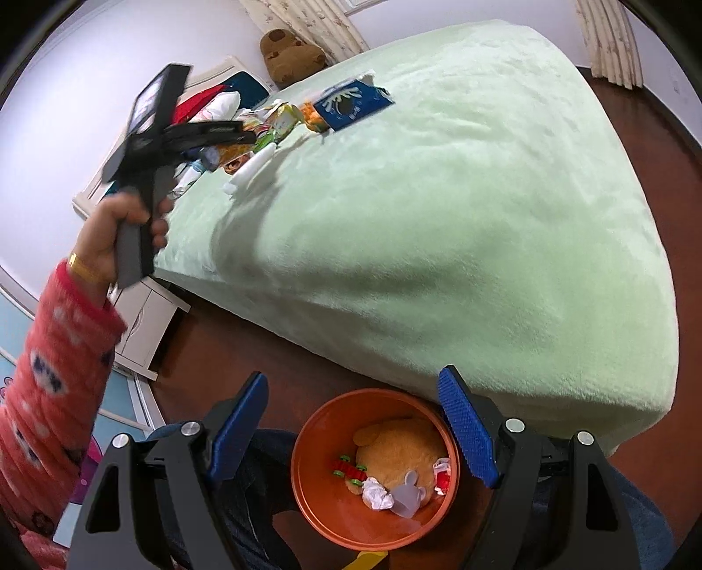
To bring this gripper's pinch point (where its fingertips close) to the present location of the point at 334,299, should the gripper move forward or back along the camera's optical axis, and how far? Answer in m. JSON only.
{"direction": "forward", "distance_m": 0.070}

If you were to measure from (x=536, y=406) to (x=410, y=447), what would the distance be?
0.36 meters

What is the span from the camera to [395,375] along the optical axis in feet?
0.82

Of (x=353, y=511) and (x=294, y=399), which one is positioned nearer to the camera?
(x=353, y=511)

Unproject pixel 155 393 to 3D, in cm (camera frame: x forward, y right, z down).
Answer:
(128.3, -123.5, 55.3)

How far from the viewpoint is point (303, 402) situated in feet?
2.53

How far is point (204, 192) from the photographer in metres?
0.58

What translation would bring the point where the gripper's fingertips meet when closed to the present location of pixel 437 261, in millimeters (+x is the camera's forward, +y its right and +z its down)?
(7, 43, -60)

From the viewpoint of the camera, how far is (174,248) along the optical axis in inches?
18.99

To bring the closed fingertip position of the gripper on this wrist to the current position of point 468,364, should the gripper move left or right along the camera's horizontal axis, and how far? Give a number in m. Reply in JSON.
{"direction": "right", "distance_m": 0.063}

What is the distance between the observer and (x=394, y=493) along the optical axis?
35.9 cm

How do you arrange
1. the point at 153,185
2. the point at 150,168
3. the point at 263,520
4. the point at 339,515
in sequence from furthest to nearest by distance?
the point at 339,515 → the point at 263,520 → the point at 153,185 → the point at 150,168

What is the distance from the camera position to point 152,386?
1.34 metres

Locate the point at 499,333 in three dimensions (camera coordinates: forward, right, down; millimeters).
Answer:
(123, 74, 14)

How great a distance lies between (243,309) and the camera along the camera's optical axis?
17.99 inches

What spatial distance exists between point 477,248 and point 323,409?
1.076 ft

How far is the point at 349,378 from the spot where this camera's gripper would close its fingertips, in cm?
63.8

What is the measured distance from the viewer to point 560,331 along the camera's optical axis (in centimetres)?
10.0

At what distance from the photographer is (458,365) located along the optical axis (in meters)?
0.14

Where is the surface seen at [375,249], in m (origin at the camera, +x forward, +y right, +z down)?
(0.156, 0.013, -0.032)

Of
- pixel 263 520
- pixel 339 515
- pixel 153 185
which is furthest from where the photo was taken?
pixel 339 515

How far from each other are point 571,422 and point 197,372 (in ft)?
4.64

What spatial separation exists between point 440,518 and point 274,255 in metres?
0.33

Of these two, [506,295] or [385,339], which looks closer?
[506,295]

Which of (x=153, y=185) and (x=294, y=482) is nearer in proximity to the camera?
(x=153, y=185)

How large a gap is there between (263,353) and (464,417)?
98.4 cm

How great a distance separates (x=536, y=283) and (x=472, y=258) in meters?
0.04
